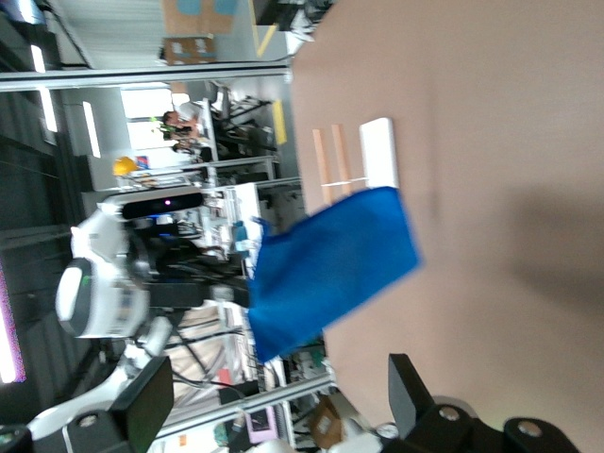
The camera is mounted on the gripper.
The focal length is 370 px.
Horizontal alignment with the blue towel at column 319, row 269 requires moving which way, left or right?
right
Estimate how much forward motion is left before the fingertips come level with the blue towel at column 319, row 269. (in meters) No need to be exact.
0.19 meters
